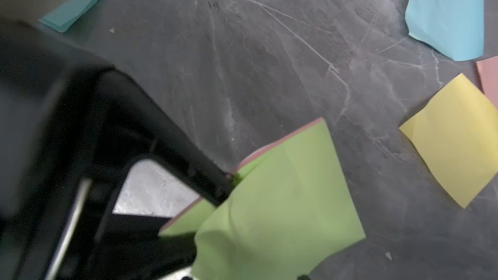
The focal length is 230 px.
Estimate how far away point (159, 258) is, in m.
0.08
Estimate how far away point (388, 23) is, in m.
0.20
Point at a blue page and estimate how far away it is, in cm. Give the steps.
Location: (445, 14)
Opposite edges: (406, 8), (483, 8)
Apparent size = 483 - 406 = 77 px
Actual size ≈ 7.0 cm
Depth = focal length · actual size / apparent size = 230 · 7.0 / 77 = 20.9 cm
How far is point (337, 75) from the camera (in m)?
0.20
